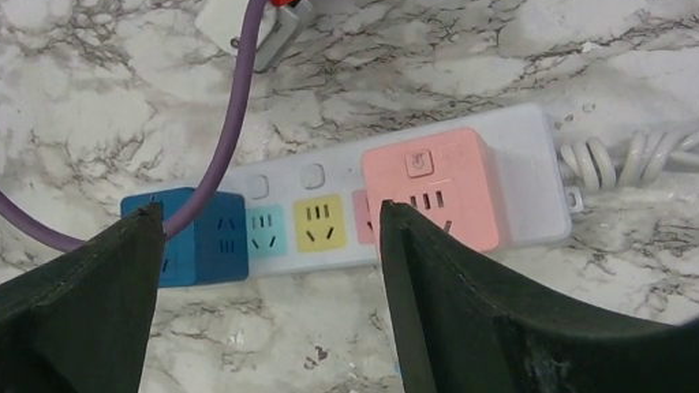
[request] How far past the fingertips, in the pointing direction, is the plug near (441, 173)?
[reply] The plug near (441, 173): 0.075 meters.
[request] Is the plug near (441, 173) left or right of the robot hand?
[reply] The answer is right.
